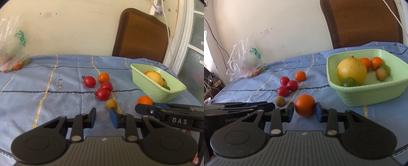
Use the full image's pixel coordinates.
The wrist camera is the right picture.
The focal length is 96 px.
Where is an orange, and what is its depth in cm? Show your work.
Location: (305, 105)
Edge pixels: (305, 94), (305, 117)
Apparent size = 117 − 94 = 23 px
Actual size ≈ 3.5 cm
Depth = focal length × actual size ÷ apparent size = 96 × 3.5 ÷ 23 = 14.6 cm
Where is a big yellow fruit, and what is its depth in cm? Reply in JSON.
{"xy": [352, 70], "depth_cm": 15.2}
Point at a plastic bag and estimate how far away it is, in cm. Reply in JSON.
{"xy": [244, 61], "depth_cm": 45.4}
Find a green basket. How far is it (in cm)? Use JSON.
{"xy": [369, 94], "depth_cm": 11.2}
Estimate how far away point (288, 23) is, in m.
0.400
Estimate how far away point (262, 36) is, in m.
0.474
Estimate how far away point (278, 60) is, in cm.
53.7
